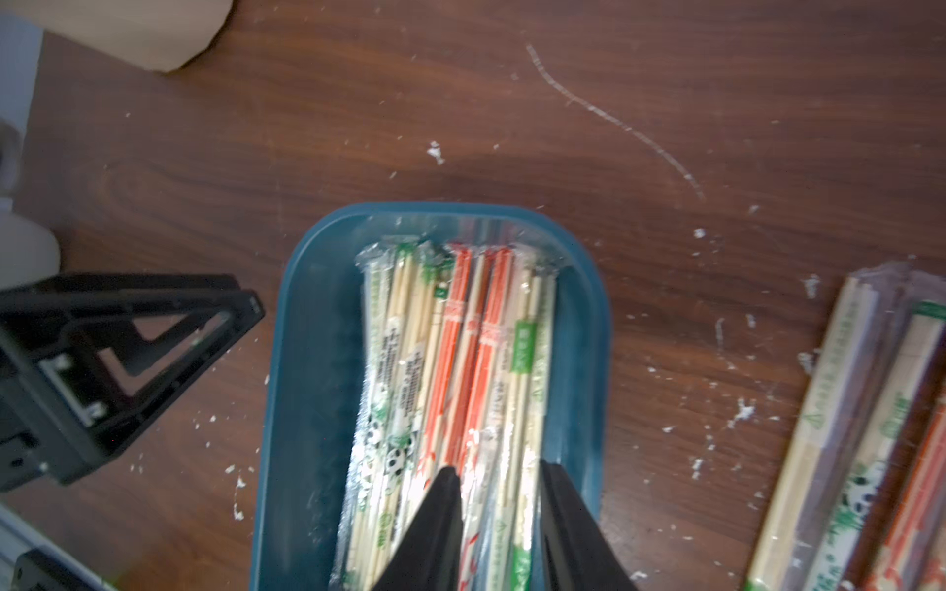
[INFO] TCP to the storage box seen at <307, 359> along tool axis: 9.7 cm
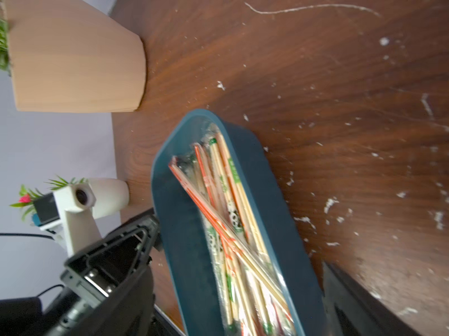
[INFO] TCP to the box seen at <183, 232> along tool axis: 12.6 cm
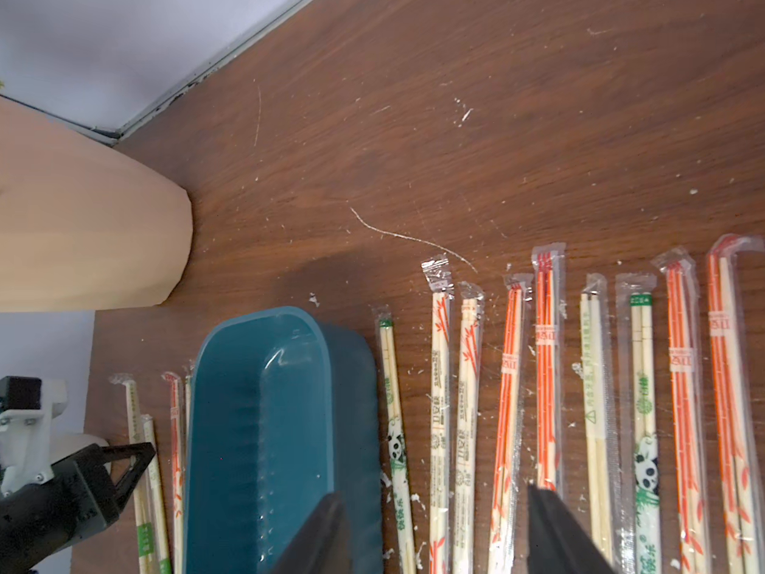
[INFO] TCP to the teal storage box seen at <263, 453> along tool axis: 21.2 cm
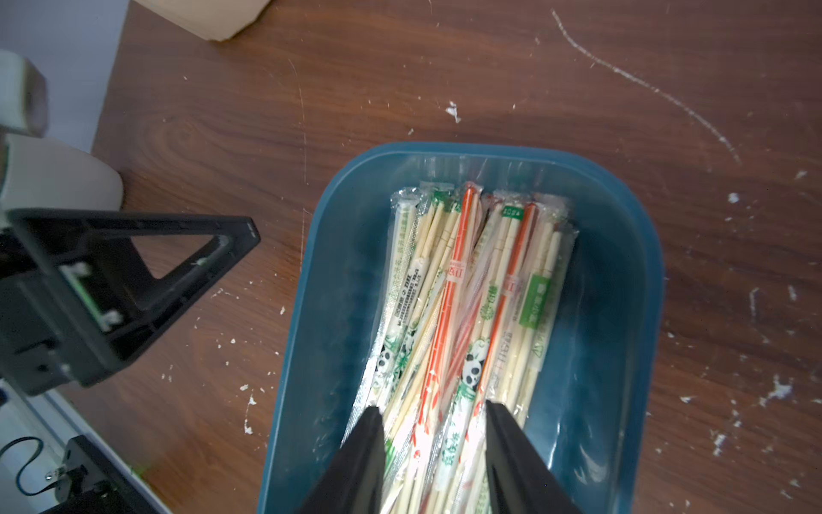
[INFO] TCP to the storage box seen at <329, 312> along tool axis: 8.7 cm
